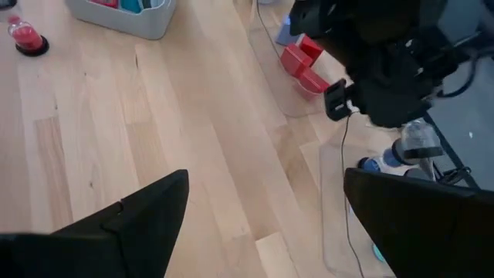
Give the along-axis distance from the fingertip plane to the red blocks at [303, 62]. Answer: about 16.4 in
